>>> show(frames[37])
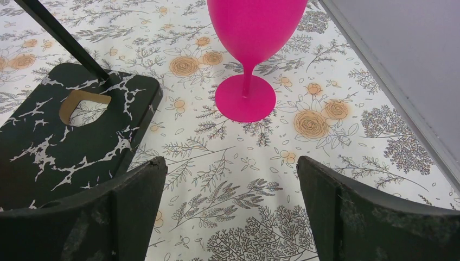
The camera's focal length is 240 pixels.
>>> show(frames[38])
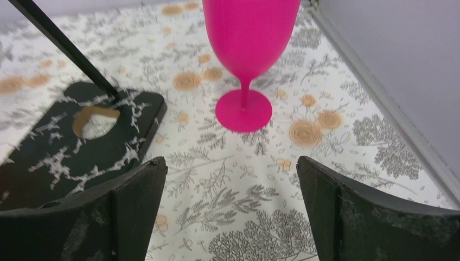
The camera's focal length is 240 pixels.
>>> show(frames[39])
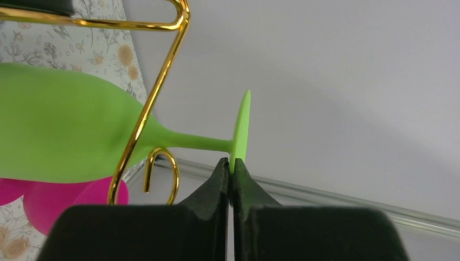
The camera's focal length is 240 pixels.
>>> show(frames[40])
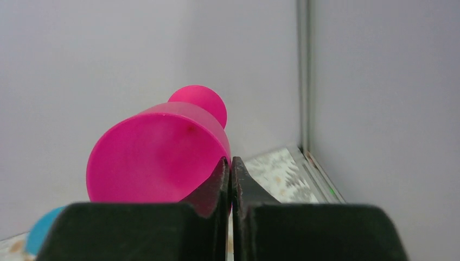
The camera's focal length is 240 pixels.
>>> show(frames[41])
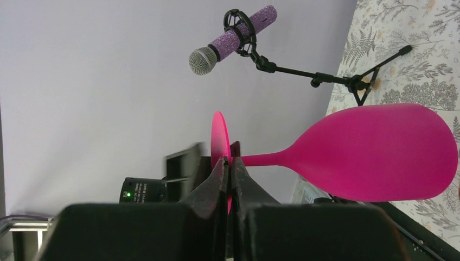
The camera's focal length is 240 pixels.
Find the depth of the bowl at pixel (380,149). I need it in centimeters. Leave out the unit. 15.9
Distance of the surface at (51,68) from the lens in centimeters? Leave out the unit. 62.1
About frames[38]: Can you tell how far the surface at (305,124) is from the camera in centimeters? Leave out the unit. 29.8
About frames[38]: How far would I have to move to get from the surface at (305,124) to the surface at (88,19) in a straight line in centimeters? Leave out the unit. 44.2
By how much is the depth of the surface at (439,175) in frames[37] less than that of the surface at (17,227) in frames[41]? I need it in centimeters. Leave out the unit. 47.3
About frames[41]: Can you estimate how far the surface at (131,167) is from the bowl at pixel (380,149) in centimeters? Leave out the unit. 71.6
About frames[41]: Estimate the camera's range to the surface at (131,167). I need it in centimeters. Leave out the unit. 73.5
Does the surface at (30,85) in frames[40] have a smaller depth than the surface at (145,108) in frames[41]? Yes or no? Yes
